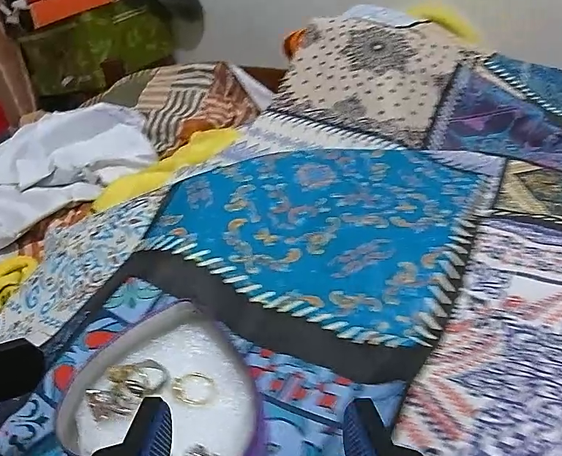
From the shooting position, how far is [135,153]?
2.707ft

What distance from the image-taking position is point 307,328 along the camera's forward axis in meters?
0.26

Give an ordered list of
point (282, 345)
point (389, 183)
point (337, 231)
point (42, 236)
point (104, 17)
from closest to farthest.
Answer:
point (282, 345)
point (337, 231)
point (389, 183)
point (42, 236)
point (104, 17)

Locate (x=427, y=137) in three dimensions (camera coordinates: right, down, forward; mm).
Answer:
(187, -121, 553)

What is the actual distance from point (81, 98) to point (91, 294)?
144.9 centimetres

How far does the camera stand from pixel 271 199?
13.50 inches

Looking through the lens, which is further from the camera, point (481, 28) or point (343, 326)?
point (481, 28)

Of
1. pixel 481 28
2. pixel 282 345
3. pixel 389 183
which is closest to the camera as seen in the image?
pixel 282 345

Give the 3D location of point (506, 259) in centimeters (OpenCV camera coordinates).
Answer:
(15.3, 1.7, 28.1)

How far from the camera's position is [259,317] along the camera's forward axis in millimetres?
267

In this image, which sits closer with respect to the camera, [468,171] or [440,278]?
[440,278]

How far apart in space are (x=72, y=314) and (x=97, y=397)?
10.8 cm

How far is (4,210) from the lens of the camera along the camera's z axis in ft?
2.12

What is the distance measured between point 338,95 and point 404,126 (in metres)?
0.10

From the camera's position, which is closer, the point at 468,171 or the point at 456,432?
the point at 456,432

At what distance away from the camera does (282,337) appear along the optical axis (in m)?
0.26

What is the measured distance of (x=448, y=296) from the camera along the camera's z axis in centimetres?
26.7

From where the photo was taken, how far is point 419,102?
0.57 meters

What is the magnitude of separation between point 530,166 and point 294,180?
255 mm

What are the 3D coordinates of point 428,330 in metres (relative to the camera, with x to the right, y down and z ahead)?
(0.088, 0.058, 0.253)

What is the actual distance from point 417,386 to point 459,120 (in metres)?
0.48

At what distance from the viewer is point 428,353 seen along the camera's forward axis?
0.754 ft

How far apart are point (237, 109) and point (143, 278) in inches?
30.71
